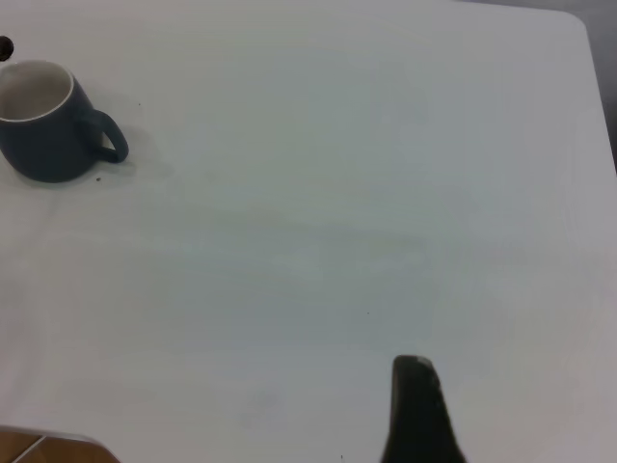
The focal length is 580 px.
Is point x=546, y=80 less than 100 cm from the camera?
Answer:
Yes.
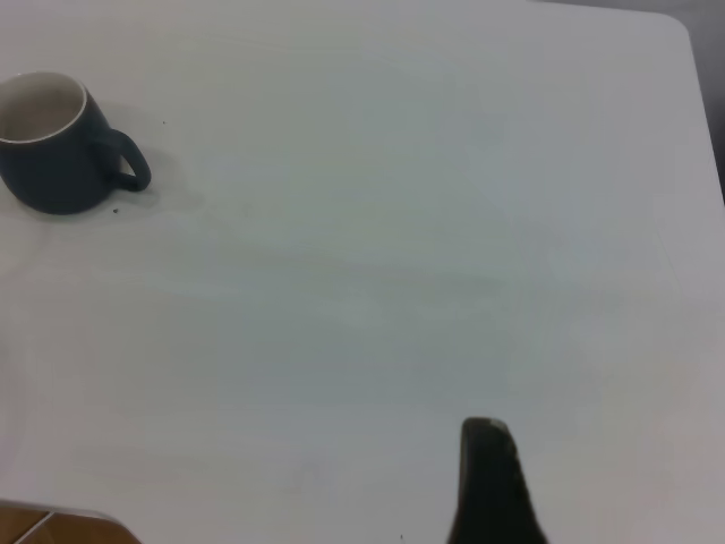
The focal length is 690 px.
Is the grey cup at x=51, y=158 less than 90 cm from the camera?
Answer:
Yes.
